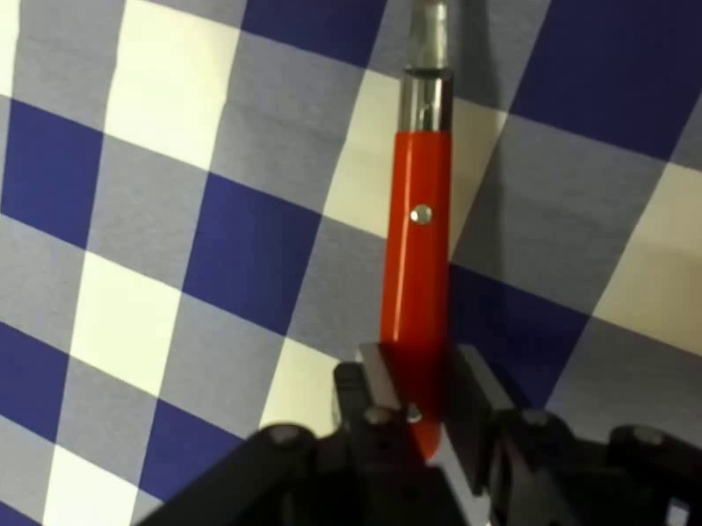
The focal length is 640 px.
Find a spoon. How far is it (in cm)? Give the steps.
Pixel: (416, 254)
Endpoints: (387, 227), (449, 229)
Apparent size = √((449 - 387)² + (229 - 227)²) = 62 px
Actual size ≈ 1.5 cm
Distance = focal length × actual size / apparent size = 640 × 1.5 / 62 = 15.5 cm
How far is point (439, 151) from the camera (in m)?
0.159
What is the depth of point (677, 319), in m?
0.172
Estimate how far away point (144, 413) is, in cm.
25.1
